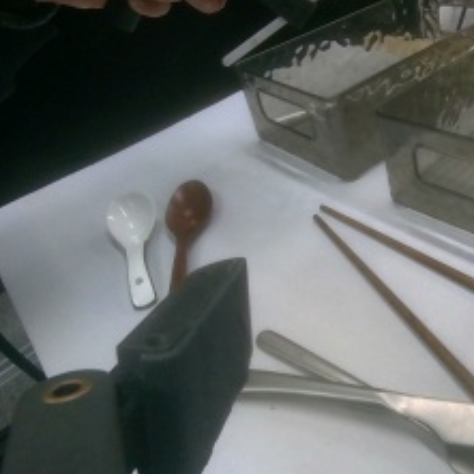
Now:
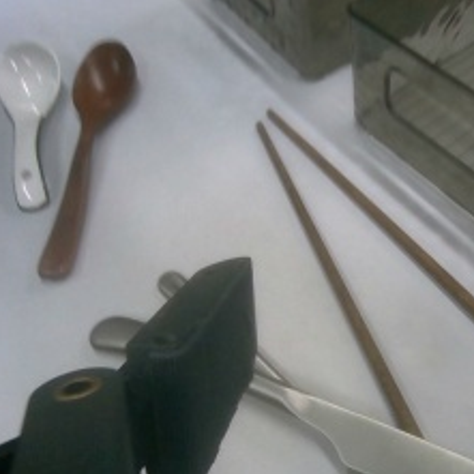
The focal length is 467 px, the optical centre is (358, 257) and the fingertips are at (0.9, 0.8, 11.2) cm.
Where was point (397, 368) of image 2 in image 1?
[473, 367]
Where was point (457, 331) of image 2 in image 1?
out of view
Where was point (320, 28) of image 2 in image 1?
[352, 142]
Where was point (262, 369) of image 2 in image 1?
[352, 384]
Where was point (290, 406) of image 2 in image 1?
[387, 404]
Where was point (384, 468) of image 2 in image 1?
out of view
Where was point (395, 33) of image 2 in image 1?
[416, 120]
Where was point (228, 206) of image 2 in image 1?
[302, 277]
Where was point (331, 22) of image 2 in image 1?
[360, 135]
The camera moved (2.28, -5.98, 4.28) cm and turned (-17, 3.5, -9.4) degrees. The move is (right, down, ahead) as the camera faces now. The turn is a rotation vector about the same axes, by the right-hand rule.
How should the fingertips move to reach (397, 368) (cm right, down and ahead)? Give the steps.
Match in image 1: (473, 367)
Lens distortion: small
Corrected for the turn = (473, 367) rotated by (17, -3.5, 9.4) degrees = (433, 241)
Shift in y = 241 - 368 = -127 px
Pixels from centre = 241 - 257 = -16 px
Depth = (focal length * move down - pixels from centre * move ahead) / shift = (467 * (-5.98) - (-16) * 4.28) / (-127) = (-2792.66 - (-68.48)) / (-127) = -2724.18 / (-127) = 21.5 cm
Right of the camera = (x - centre x) * depth / focal length = (397 - 358) * 21.5 / 467 = 1.8 cm
Down from the camera = (y - centre y) * depth / focal length = (368 - 257) * 21.5 / 467 = 5.1 cm
From the fingertips = (right, down, depth) - fingertips = (1.8, 5.1, 21.5) - (0.9, 0.8, 11.2) = (0.9, 4.3, 10.3) cm
If I closed now, would that point be between the fingertips? no
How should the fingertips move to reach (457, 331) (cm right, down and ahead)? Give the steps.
Match in image 1: out of view, so can't triangulate
Depth: about 22.7 cm
Right of the camera = (x - centre x) * depth / focal length = (457 - 358) * 22.7 / 467 = 4.8 cm
Down from the camera = (y - centre y) * depth / focal length = (331 - 257) * 22.7 / 467 = 3.6 cm
From the fingertips = (right, down, depth) - fingertips = (4.8, 3.6, 22.7) - (0.9, 0.8, 11.2) = (3.9, 2.8, 11.5) cm
If I closed now, would that point be between the fingertips? no
